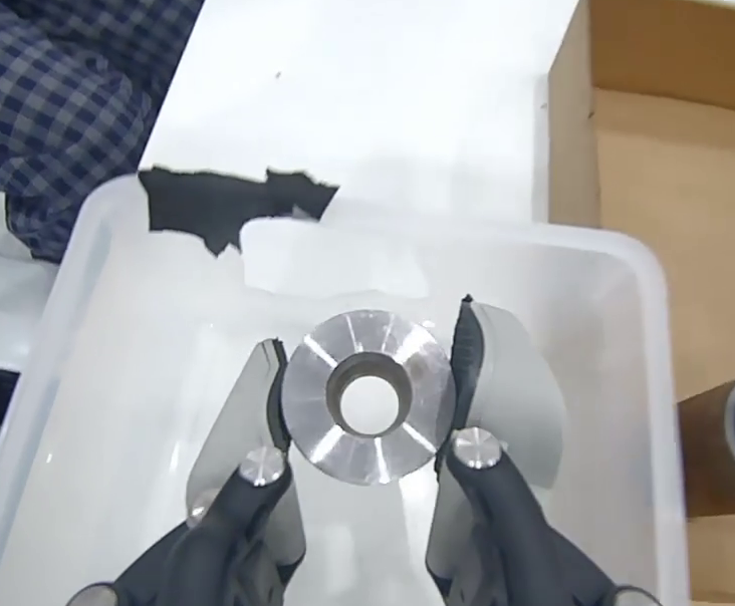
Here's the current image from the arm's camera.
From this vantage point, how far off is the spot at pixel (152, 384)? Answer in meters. about 0.235 m
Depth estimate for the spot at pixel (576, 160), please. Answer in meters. about 0.249 m
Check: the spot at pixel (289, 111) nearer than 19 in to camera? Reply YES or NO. YES
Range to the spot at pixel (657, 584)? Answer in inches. about 4.7 in
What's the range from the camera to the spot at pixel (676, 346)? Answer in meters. about 0.249 m
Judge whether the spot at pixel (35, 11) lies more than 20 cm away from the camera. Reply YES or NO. YES
